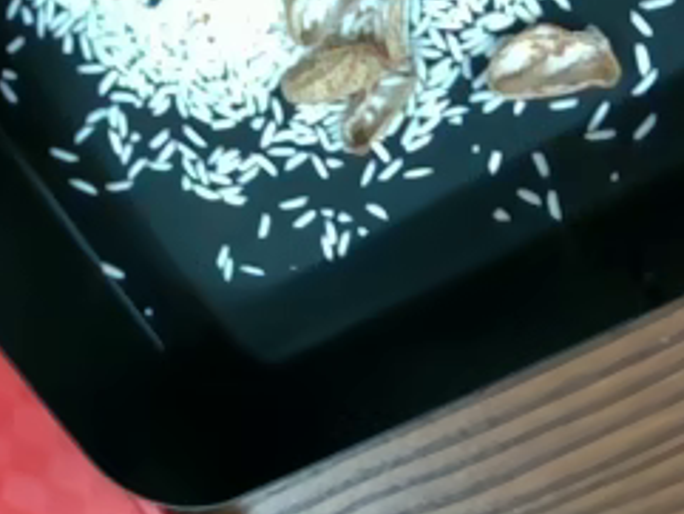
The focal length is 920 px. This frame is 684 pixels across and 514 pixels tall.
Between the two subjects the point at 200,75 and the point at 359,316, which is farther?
the point at 359,316

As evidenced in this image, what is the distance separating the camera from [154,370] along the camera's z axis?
238mm

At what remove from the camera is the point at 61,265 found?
22.5 centimetres

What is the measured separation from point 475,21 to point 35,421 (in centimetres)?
16.0

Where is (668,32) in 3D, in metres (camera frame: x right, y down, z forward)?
(0.070, -0.048, 0.199)

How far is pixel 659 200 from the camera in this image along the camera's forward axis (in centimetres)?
20.9

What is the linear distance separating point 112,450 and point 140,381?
24mm

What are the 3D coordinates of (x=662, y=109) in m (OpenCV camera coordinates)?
(0.071, -0.032, 0.205)

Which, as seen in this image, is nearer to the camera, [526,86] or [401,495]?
[526,86]

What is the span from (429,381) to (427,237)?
0.037m

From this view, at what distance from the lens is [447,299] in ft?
0.739

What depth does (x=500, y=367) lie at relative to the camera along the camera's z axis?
196 mm

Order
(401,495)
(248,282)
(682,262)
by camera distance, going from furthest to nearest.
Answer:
1. (401,495)
2. (248,282)
3. (682,262)

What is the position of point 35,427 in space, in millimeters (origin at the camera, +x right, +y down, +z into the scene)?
(-86, 48, 256)

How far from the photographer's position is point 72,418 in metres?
0.207

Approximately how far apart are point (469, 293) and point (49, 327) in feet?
0.328

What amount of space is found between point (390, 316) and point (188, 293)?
0.052m

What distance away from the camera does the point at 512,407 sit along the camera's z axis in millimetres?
242

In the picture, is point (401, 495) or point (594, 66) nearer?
point (594, 66)

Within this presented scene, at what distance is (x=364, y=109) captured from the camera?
8.20 inches

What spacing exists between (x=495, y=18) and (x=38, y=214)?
11.7cm

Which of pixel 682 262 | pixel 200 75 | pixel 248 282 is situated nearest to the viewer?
pixel 682 262

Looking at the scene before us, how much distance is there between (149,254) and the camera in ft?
0.757
